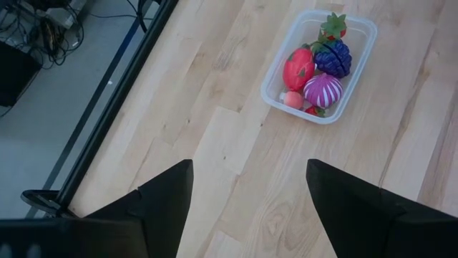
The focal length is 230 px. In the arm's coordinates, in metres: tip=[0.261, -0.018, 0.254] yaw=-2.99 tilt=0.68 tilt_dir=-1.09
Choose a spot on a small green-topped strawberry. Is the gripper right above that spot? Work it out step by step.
Small green-topped strawberry: at (333, 27)
Spot straight below the gripper: (281, 191)
Error right in the picture ≈ 0.091 m
Error up in the picture ≈ 0.227 m
Picture right, in the arm's axes = (cos(yaw), sin(yaw)) = (cos(-2.99), sin(-2.99)) = (-0.989, -0.151)
Picture up, in the arm's axes = (-sin(yaw), cos(yaw)) = (0.151, -0.989)
Move = error right · picture right + error up · picture up = 0.091 · (-0.989, -0.151) + 0.227 · (0.151, -0.989) = (-0.056, -0.238) m
Goal = tip + move = (0.261, -0.018) + (-0.056, -0.238) = (0.205, -0.256) m
Distance to move = √((-0.056)² + (-0.238)²) = 0.244 m
Lined up (within 0.02 m)? 0.244 ≥ 0.02, so no
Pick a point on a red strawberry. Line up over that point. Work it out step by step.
Red strawberry: at (313, 110)
Spot straight below the gripper: (281, 191)
Error right in the picture ≈ 0.056 m
Error up in the picture ≈ 0.116 m
Picture right, in the arm's axes = (cos(yaw), sin(yaw)) = (cos(-2.99), sin(-2.99)) = (-0.989, -0.151)
Picture up, in the arm's axes = (-sin(yaw), cos(yaw)) = (0.151, -0.989)
Move = error right · picture right + error up · picture up = 0.056 · (-0.989, -0.151) + 0.116 · (0.151, -0.989) = (-0.038, -0.123) m
Goal = tip + move = (0.261, -0.018) + (-0.038, -0.123) = (0.223, -0.141) m
Distance to move = √((-0.038)² + (-0.123)²) = 0.129 m
Lined up to begin with (within 0.02 m)? 0.129 ≥ 0.02, so no
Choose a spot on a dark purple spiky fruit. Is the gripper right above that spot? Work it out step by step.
Dark purple spiky fruit: at (333, 57)
Spot straight below the gripper: (281, 191)
Error right in the picture ≈ 0.087 m
Error up in the picture ≈ 0.182 m
Picture right, in the arm's axes = (cos(yaw), sin(yaw)) = (cos(-2.99), sin(-2.99)) = (-0.989, -0.151)
Picture up, in the arm's axes = (-sin(yaw), cos(yaw)) = (0.151, -0.989)
Move = error right · picture right + error up · picture up = 0.087 · (-0.989, -0.151) + 0.182 · (0.151, -0.989) = (-0.059, -0.193) m
Goal = tip + move = (0.261, -0.018) + (-0.059, -0.193) = (0.202, -0.211) m
Distance to move = √((-0.059)² + (-0.193)²) = 0.202 m
Lined up (within 0.02 m)? 0.202 ≥ 0.02, so no
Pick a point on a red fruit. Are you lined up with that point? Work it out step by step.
Red fruit: at (299, 64)
Spot straight below the gripper: (281, 191)
Error right in the picture ≈ 0.040 m
Error up in the picture ≈ 0.183 m
Picture right, in the arm's axes = (cos(yaw), sin(yaw)) = (cos(-2.99), sin(-2.99)) = (-0.989, -0.151)
Picture up, in the arm's axes = (-sin(yaw), cos(yaw)) = (0.151, -0.989)
Move = error right · picture right + error up · picture up = 0.040 · (-0.989, -0.151) + 0.183 · (0.151, -0.989) = (-0.012, -0.187) m
Goal = tip + move = (0.261, -0.018) + (-0.012, -0.187) = (0.249, -0.205) m
Distance to move = √((-0.012)² + (-0.187)²) = 0.187 m
Lined up (within 0.02 m)? 0.187 ≥ 0.02, so no
